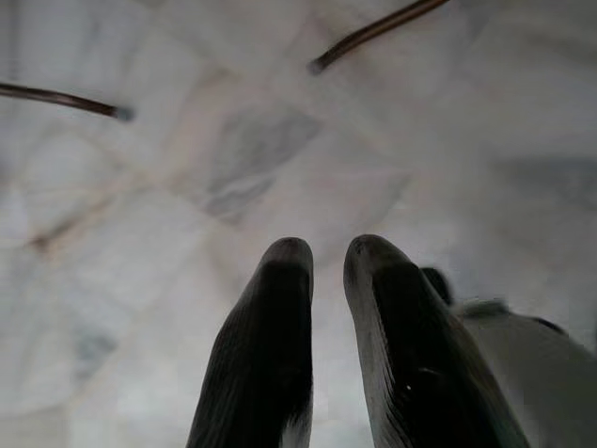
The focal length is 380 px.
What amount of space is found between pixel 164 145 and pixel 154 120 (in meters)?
0.059

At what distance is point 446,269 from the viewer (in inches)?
24.67

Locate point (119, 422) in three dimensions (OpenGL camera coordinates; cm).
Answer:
(-34.7, -38.6, -74.2)

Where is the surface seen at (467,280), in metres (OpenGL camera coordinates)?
(0.277, -0.092, -0.621)

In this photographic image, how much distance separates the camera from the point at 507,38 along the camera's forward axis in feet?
2.460

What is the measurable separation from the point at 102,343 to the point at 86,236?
21.6cm

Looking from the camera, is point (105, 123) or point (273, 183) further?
point (105, 123)

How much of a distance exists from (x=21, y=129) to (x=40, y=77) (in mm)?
121

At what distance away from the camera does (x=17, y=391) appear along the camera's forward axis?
0.785 metres

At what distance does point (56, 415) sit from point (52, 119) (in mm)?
613

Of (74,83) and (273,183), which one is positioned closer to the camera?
(273,183)

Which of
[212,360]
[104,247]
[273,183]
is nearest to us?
[212,360]

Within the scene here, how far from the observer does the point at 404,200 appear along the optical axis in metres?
0.657

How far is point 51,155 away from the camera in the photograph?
81.3 centimetres

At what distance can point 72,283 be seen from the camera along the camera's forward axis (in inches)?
30.67

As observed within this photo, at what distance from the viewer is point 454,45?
2.427 feet

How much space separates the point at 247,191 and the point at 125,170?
0.895ft

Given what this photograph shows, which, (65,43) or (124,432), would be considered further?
(65,43)

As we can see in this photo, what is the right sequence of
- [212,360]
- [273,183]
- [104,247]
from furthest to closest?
[104,247]
[273,183]
[212,360]

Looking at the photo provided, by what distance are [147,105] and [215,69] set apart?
16.2 cm

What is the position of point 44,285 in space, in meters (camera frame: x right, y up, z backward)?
(-0.523, -0.127, -0.788)

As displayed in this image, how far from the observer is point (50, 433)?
2.518ft

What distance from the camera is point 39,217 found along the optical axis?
31.62 inches
